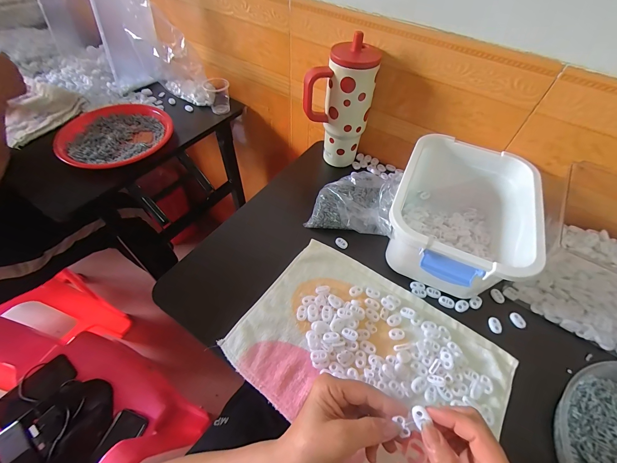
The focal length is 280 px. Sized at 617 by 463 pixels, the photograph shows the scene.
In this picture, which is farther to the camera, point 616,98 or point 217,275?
point 217,275

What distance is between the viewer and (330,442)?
24.2cm

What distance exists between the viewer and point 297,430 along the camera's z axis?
260 millimetres

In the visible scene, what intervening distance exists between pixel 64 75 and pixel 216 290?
2.548 ft

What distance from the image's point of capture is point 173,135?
67.2 cm

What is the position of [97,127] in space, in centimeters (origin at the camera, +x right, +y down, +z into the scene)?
(-51.0, -25.1, 66.9)

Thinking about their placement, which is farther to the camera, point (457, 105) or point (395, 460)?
point (457, 105)

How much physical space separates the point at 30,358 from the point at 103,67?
875mm

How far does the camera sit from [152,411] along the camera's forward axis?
0.71 metres

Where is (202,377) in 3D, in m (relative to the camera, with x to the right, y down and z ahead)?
(-0.416, 0.571, 1.085)

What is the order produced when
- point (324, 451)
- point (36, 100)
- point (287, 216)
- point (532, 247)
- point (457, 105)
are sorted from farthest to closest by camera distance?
point (36, 100) > point (287, 216) > point (457, 105) > point (532, 247) > point (324, 451)

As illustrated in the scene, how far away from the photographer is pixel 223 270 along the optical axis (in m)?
0.55

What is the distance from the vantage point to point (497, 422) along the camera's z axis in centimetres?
33.3

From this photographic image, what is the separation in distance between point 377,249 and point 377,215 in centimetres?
7.0

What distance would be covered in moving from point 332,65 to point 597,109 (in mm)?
378

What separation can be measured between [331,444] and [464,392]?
0.20 metres

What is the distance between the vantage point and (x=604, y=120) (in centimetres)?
37.9

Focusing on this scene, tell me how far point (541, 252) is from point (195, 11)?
0.89 metres

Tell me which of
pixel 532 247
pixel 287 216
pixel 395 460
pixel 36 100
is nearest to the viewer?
pixel 395 460

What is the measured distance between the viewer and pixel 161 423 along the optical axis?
0.69 m

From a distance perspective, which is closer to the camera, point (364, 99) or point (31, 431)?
point (364, 99)

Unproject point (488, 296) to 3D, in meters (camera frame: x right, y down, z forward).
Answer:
(0.281, 0.101, 0.432)

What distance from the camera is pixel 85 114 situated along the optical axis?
694mm
